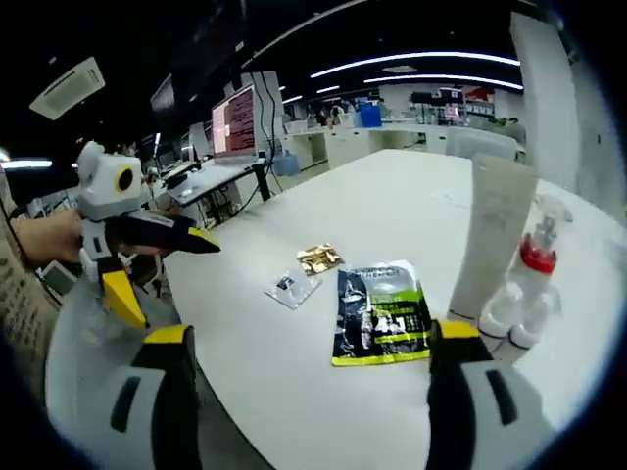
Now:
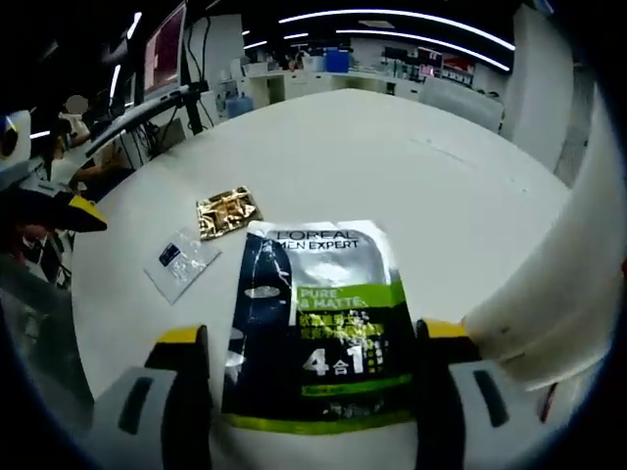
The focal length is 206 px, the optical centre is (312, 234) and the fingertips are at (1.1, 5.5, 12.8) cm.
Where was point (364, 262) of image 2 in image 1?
[403, 281]
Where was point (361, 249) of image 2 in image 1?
[400, 275]
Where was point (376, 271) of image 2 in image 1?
[409, 285]
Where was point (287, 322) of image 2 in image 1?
[366, 310]
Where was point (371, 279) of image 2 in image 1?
[407, 288]
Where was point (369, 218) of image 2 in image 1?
[405, 258]
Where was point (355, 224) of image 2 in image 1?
[397, 263]
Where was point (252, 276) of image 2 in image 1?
[345, 291]
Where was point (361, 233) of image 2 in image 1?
[400, 267]
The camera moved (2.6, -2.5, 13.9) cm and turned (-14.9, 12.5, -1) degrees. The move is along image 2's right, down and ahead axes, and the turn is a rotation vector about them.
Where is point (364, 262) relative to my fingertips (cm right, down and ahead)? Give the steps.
In image 1: (403, 281)
Lens distortion: too large to triangulate
Depth by eye ≈ 14.8 cm
Right of the camera ≈ 3.9 cm
Down from the camera ≈ 2.1 cm
From the fingertips = (right, down, depth) - fingertips = (3.9, 2.1, 14.8) - (1.1, 5.5, 12.8) = (2.8, -3.4, 2.0) cm
Is that point where the fingertips would close? no
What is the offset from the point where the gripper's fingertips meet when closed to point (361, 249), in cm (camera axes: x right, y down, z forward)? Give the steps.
In image 1: (400, 275)
Lens distortion: too large to triangulate
Depth by eye ≈ 15.8 cm
Right of the camera = (x - centre x) · depth / focal length = (361 - 312) · 15.8 / 206 = 3.8 cm
Down from the camera = (y - centre y) · depth / focal length = (249 - 234) · 15.8 / 206 = 1.2 cm
From the fingertips = (right, down, depth) - fingertips = (3.8, 1.2, 15.8) - (1.1, 5.5, 12.8) = (2.7, -4.3, 3.0) cm
Is that point where the fingertips would close? no
